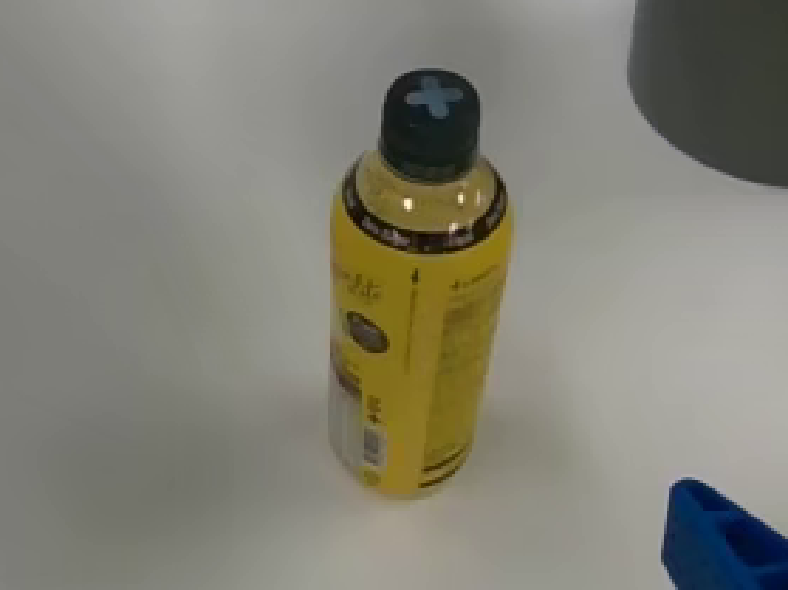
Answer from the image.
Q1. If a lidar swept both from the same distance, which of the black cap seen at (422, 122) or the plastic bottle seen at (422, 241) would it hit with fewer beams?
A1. The black cap

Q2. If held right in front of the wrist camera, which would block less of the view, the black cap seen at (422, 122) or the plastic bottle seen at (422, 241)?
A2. The black cap

